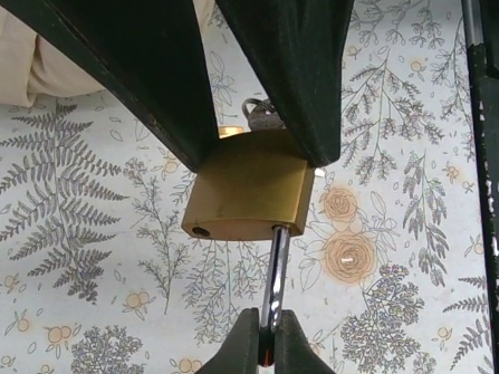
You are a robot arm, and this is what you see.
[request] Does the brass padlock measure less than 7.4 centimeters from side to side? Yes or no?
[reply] yes
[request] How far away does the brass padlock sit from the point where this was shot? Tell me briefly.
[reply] 13.3 centimeters, roughly.
